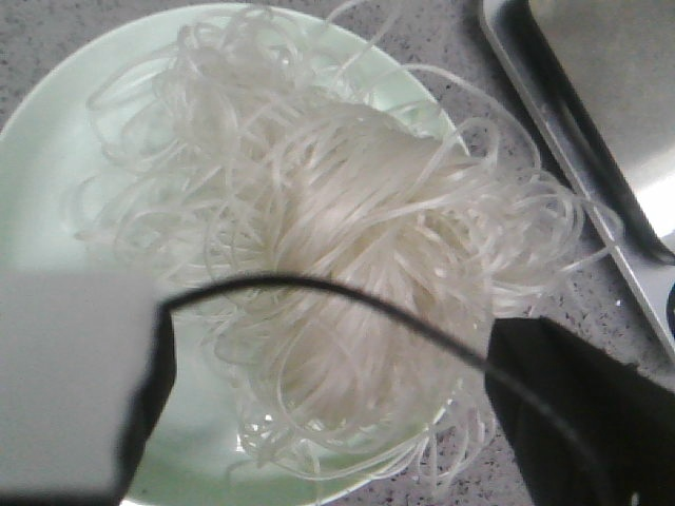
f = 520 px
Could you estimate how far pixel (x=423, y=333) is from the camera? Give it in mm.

148

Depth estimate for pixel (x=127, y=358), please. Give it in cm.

9.6

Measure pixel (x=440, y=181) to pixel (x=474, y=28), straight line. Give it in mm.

137

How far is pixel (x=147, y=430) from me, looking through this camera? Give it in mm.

90

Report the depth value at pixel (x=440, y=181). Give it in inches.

5.7

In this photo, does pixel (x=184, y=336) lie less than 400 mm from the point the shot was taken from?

Yes.

